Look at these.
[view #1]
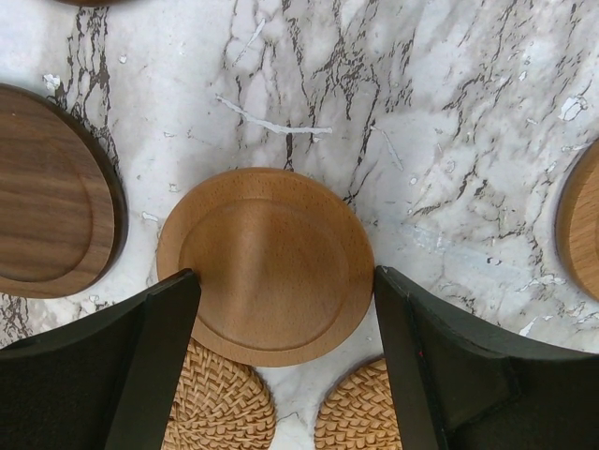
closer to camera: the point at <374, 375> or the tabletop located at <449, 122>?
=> tabletop located at <449, 122>
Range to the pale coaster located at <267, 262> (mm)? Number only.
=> 145
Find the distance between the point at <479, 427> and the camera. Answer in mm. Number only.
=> 65
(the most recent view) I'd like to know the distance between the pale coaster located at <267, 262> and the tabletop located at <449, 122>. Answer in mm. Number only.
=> 85
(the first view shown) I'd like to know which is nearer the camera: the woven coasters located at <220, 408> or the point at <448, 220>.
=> point at <448, 220>
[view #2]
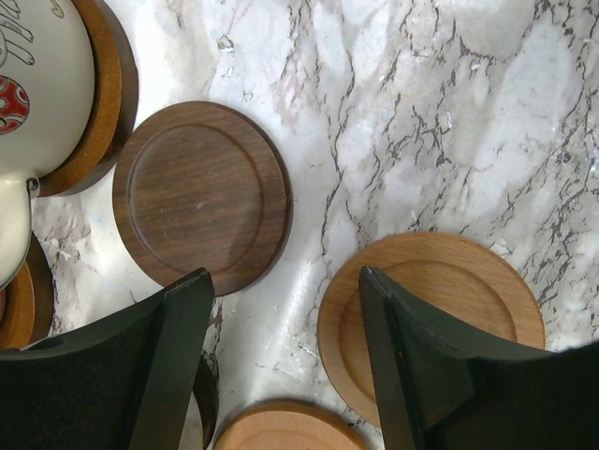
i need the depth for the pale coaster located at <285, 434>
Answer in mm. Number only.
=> 171
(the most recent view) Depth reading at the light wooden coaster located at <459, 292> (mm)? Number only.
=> 146
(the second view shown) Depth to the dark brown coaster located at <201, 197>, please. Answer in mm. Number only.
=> 167
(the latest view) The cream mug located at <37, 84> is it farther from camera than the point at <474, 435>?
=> yes
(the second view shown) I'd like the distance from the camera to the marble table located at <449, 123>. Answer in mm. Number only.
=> 144
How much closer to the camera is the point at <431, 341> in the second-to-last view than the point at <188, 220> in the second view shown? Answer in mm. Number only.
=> 85
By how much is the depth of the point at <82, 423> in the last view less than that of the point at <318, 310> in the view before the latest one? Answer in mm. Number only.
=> 88
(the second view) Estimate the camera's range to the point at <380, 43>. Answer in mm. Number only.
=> 147
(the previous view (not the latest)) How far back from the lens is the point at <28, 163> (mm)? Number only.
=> 139
